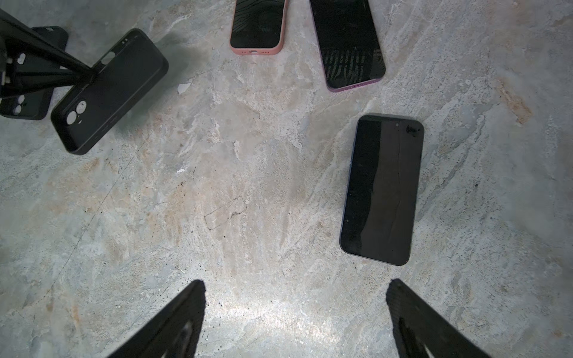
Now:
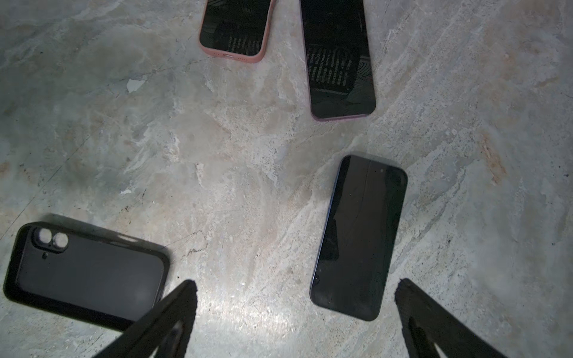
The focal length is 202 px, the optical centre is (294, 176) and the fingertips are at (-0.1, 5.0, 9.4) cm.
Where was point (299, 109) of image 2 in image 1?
[316, 85]
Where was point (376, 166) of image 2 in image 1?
[391, 120]
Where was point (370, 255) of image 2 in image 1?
[394, 204]
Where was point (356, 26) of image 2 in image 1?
[360, 7]
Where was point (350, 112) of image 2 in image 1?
[362, 79]
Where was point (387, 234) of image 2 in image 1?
[409, 182]
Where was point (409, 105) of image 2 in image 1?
[418, 65]
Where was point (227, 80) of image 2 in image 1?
[254, 71]
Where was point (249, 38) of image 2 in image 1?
[269, 35]
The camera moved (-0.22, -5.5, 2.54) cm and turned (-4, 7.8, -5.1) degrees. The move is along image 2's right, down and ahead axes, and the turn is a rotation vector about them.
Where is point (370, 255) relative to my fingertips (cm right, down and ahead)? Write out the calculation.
Same point in image 1: (394, 204)
Lens distortion: small
Without the rotation = (394, 204) rotated by (4, -7.8, 5.1) degrees = (359, 196)
Disparity in y = 196 - 255 = -59 px
Pixels from centre = 196 - 176 = 20 px
Depth = (focal length * move down - pixels from centre * move ahead) / disparity = (202 * (-5.5) - 20 * 2.54) / (-59) = (-1111 - 50.8) / (-59) = -1161.8 / (-59) = 19.7 cm
Right of the camera ~ 7.4 cm
Down from the camera ~ 7.3 cm
From the fingertips = (right, down, depth) - fingertips = (7.4, 7.3, 19.7) - (-0.1, 5.0, 9.4) = (7.5, 2.3, 10.3) cm
Would the fingertips close on that exact spot? no
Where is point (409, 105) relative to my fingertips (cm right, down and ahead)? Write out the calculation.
Same point in image 1: (418, 65)
Lens distortion: small, but non-square pixels can throw off triangulation
Estimated depth ~ 22.5 cm
Right of the camera ~ 12.7 cm
Down from the camera ~ -7.4 cm
From the fingertips = (right, down, depth) - fingertips = (12.7, -7.4, 22.5) - (-0.1, 5.0, 9.4) = (12.8, -12.4, 13.1) cm
Would the fingertips close on that exact spot? no
